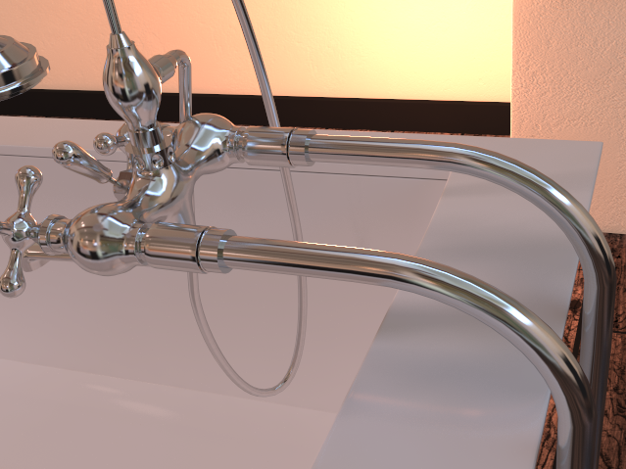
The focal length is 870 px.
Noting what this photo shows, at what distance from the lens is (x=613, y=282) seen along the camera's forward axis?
0.65 m

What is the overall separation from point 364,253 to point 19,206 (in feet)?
0.84

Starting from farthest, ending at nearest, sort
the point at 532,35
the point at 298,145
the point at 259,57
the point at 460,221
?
the point at 532,35 > the point at 460,221 > the point at 259,57 > the point at 298,145

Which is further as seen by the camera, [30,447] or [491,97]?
[491,97]

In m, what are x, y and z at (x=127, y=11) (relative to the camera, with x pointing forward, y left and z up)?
(2.76, 0.59, 0.71)

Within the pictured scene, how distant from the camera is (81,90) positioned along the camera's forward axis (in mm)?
3007

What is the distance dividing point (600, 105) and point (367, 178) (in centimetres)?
105

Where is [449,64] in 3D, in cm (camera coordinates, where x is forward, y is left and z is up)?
(250, -39, 49)

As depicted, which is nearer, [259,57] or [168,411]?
[259,57]

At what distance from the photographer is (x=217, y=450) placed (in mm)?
1136

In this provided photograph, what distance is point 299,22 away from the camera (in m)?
2.58

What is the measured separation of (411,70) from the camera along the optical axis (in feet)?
8.37

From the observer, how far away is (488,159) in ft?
2.03

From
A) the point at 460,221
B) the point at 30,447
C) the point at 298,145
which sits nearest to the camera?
the point at 298,145

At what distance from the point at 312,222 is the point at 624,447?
2.53 ft

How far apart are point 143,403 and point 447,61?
159 cm

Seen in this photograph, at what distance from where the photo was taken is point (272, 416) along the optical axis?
118 centimetres

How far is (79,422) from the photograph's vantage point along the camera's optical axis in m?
1.21

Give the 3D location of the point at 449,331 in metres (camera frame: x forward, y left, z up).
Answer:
(0.69, -0.11, -0.08)

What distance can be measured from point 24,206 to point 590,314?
43cm

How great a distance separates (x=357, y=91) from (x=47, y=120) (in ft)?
5.14

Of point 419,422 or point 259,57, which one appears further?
point 259,57

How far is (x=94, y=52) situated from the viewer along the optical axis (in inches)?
114
